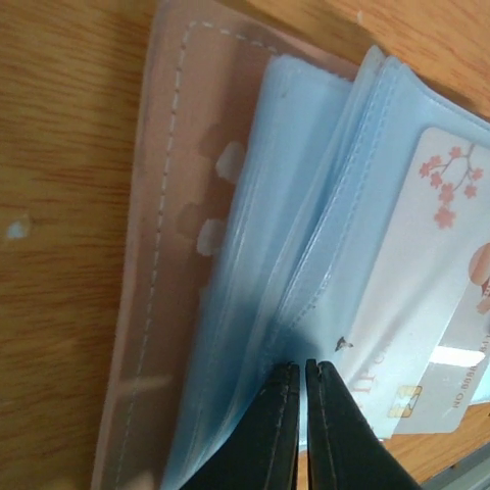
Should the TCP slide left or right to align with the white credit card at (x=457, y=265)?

Looks like right.

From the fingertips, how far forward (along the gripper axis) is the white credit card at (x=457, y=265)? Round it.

0.02m ahead.

